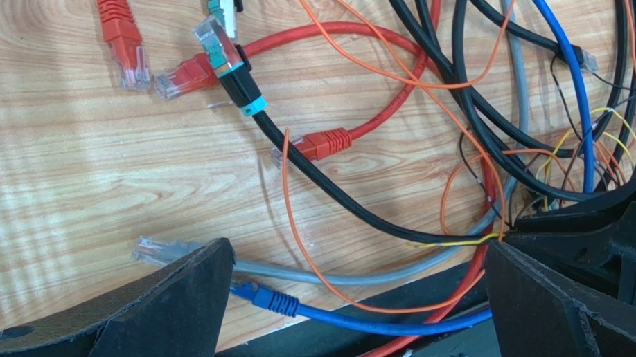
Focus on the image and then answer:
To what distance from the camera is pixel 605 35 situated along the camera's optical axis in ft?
1.087

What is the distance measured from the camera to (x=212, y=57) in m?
0.202

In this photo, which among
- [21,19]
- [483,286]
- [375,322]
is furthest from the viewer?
[483,286]

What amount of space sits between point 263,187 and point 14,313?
11.6 centimetres

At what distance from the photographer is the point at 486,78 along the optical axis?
287 millimetres

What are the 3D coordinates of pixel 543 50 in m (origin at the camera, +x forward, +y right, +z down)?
(0.307, 0.159, -0.091)

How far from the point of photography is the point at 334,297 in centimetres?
24.3

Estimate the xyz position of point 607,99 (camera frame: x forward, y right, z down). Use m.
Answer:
(0.329, 0.223, -0.062)

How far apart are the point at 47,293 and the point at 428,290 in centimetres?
19.5

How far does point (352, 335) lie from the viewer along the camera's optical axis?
0.829ft

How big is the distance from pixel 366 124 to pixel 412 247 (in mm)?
78

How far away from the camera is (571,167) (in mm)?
304

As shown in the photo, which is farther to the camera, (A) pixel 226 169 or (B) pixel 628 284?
(A) pixel 226 169

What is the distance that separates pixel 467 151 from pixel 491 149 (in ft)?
0.065

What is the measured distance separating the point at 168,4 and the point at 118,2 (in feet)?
0.077

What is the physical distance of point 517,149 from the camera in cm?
28.1

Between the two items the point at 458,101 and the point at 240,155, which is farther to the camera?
the point at 458,101

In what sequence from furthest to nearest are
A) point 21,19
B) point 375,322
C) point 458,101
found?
point 458,101, point 375,322, point 21,19

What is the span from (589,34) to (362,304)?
10.48 inches

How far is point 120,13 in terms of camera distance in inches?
7.95

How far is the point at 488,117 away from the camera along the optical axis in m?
0.260

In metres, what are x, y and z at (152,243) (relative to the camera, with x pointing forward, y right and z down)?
(0.209, -0.074, 0.029)
